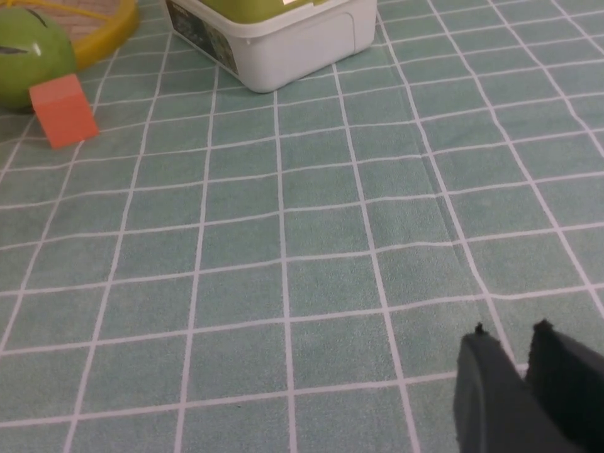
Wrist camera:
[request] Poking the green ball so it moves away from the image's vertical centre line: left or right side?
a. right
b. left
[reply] a.
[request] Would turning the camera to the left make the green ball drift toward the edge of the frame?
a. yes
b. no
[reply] b.
